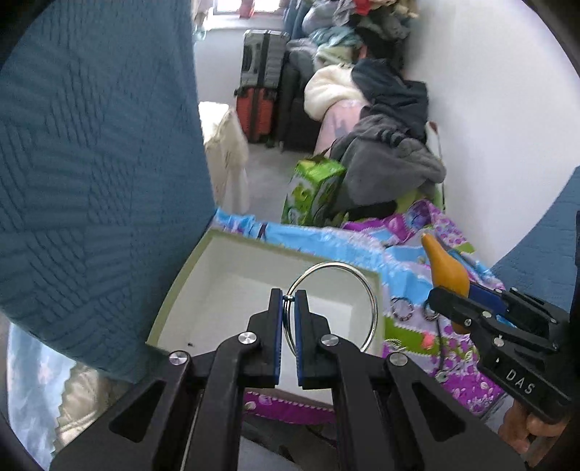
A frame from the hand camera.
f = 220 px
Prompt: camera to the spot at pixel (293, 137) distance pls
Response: 1.361 m

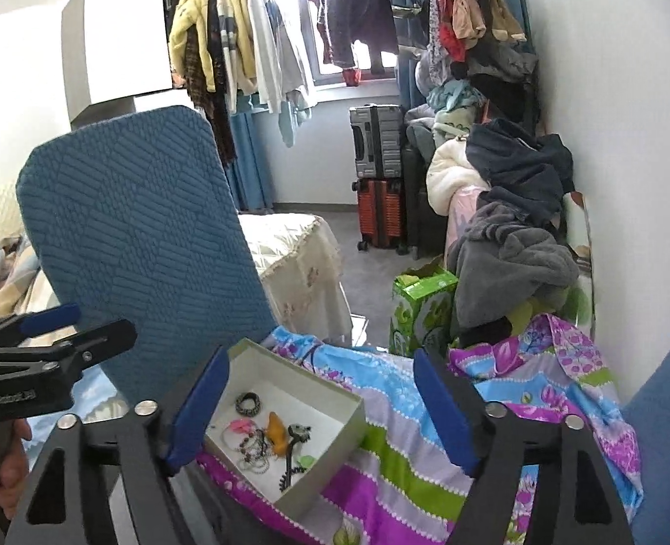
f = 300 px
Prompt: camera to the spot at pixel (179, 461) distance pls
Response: 0.062 m

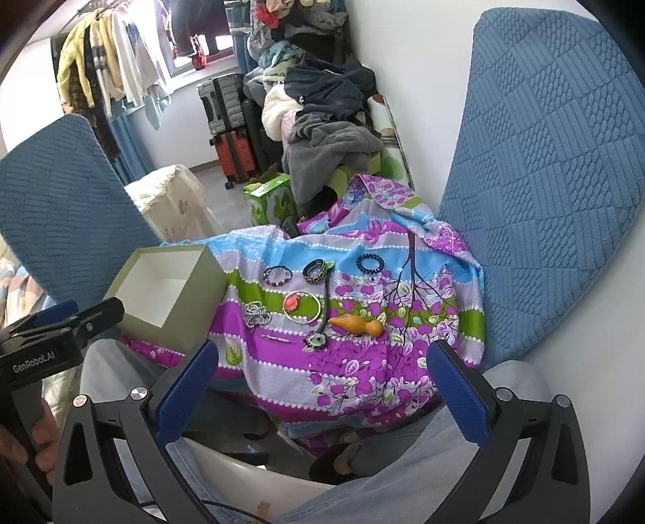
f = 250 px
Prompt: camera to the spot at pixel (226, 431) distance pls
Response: 0.503 m

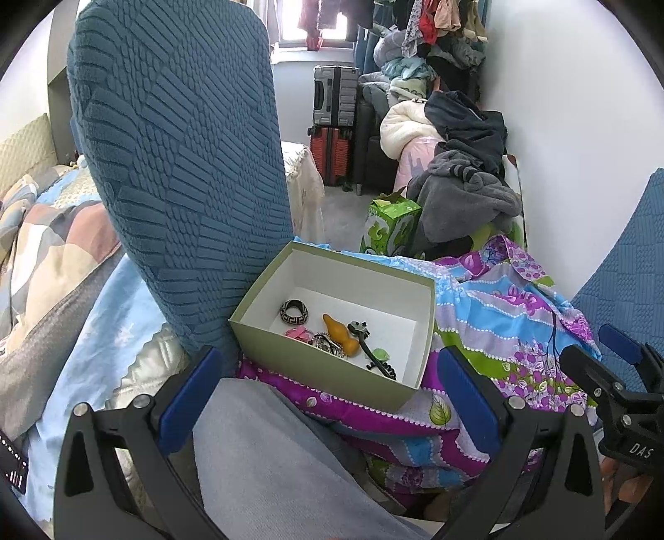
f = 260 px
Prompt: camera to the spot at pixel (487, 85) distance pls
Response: 0.954 m

